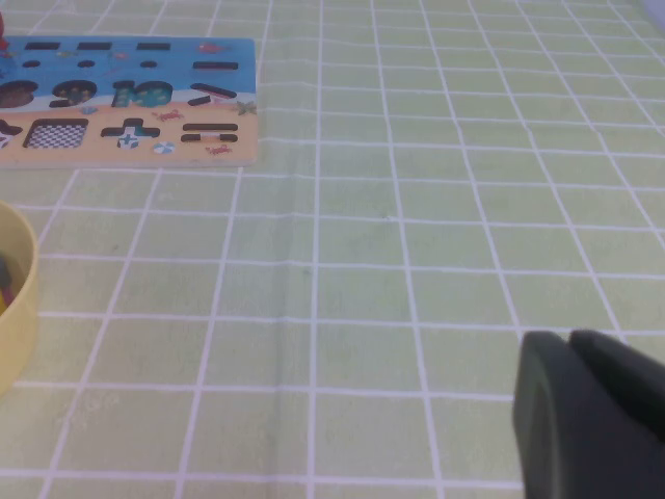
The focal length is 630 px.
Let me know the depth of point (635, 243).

35.2 cm, roughly.

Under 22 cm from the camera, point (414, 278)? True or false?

false

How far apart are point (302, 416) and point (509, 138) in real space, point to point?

Approximately 25.5 cm.

